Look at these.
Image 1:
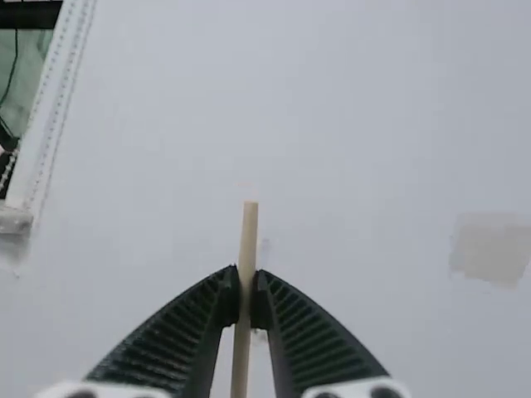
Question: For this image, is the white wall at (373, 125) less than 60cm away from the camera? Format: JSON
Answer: {"estimate": true}

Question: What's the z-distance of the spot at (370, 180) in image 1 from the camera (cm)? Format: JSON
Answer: {"estimate_cm": 34.1}

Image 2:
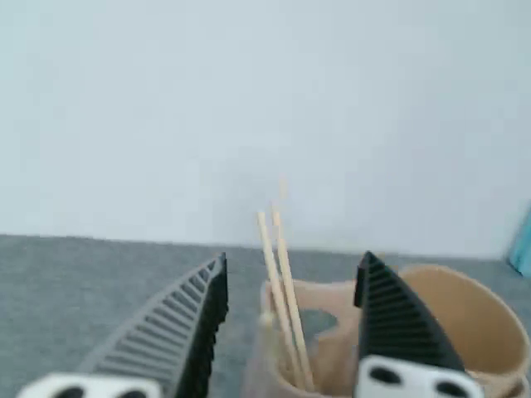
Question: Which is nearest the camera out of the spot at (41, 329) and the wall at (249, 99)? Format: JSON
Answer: {"estimate": "spot at (41, 329)"}

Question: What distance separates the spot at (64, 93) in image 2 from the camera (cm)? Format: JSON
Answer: {"estimate_cm": 41.2}

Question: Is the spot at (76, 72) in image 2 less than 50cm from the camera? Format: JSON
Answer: {"estimate": true}

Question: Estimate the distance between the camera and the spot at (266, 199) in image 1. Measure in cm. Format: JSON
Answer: {"estimate_cm": 37.0}

